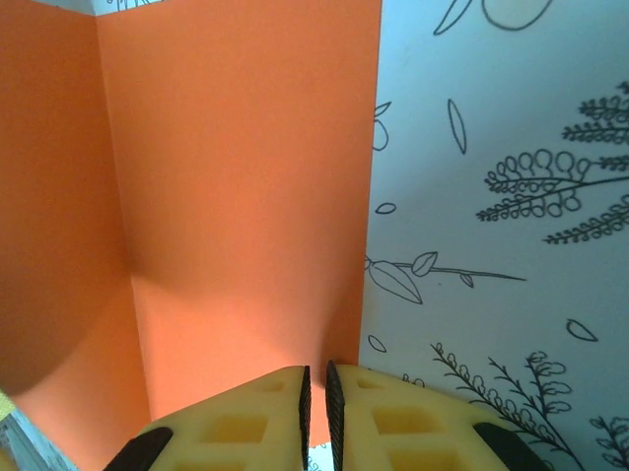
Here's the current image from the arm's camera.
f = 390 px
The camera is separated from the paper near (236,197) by 9.5 cm.
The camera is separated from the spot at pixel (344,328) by 8.7 cm.
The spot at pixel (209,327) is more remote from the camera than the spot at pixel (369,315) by 3.7 cm.
